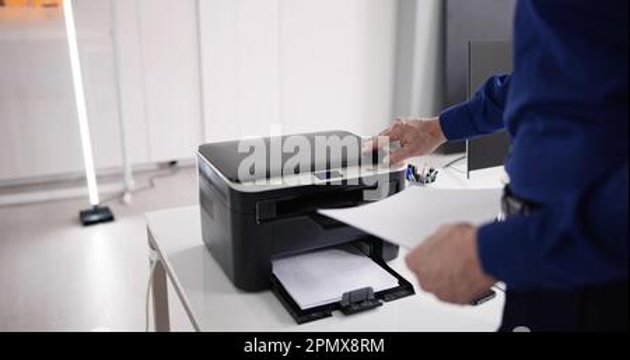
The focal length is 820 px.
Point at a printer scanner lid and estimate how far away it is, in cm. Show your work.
Position in the image: (234, 157)
Opposite edges: (200, 154), (375, 160)
Span in pixels = sqrt((375 - 200)^2 + (160 - 154)^2) = 175 px
Physical span: about 37.0 cm
Distance from the camera = focal length * physical span / span in pixels = 820 * 37.0 / 175 = 173.4 cm
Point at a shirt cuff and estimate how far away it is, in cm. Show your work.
Position in the image: (508, 252)
Opposite edges: (496, 223), (524, 289)
Span in pixels = sqrt((524 - 496)^2 + (289 - 223)^2) = 72 px
Physical span: about 10.6 cm
Distance from the camera = focal length * physical span / span in pixels = 820 * 10.6 / 72 = 120.7 cm
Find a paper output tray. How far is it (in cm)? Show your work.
Position in the image: (347, 296)
Opposite edges: (286, 308), (403, 278)
Span in pixels = sqrt((403 - 286)^2 + (308 - 278)^2) = 121 px
Physical span: about 23.9 cm
Distance from the camera = focal length * physical span / span in pixels = 820 * 23.9 / 121 = 162.0 cm
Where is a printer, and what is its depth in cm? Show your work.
Position in the image: (287, 208)
Opposite edges: (200, 185), (396, 247)
Span in pixels = sqrt((396 - 200)^2 + (247 - 185)^2) = 206 px
Physical span: about 41.7 cm
Distance from the camera = focal length * physical span / span in pixels = 820 * 41.7 / 206 = 166.0 cm
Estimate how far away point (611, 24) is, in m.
1.183
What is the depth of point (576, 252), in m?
1.169
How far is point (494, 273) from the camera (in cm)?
122.8
